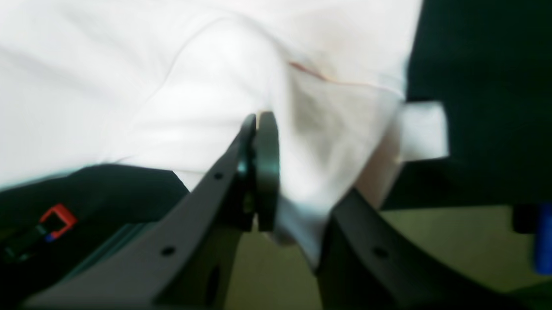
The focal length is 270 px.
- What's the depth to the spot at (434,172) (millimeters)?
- ~164 mm
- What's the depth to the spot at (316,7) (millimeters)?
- ~126 mm
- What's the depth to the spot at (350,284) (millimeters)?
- ~64 mm
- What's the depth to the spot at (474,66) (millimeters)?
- ~132 mm
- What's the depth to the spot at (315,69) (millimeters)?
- ~134 mm
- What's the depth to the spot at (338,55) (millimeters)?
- ~132 mm
